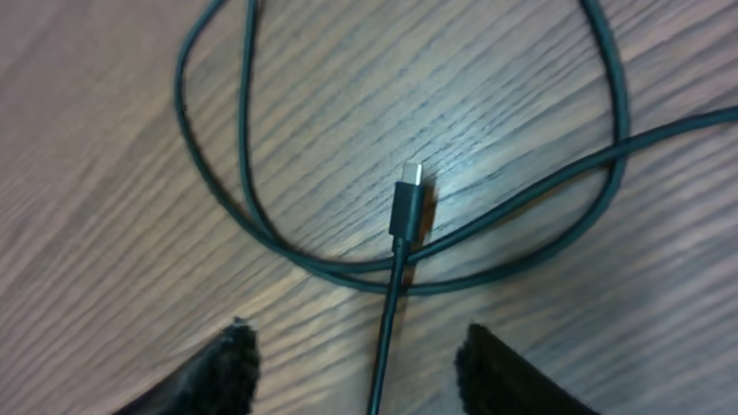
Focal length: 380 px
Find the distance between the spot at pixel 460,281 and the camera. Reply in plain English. Seen from the camera, the spot at pixel 460,281 lies at a depth of 15.0 cm.
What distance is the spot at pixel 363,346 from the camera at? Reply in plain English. Seen from the camera, the spot at pixel 363,346 lies at a depth of 16.3 cm.
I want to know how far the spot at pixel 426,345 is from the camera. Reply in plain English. Measured from the camera, the spot at pixel 426,345 is 15.5 cm away.
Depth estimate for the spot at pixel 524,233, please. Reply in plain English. The distance from the camera to the spot at pixel 524,233 is 14.6 cm.
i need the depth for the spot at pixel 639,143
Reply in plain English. Along the camera's viewing axis, the spot at pixel 639,143 is 13.0 cm out.
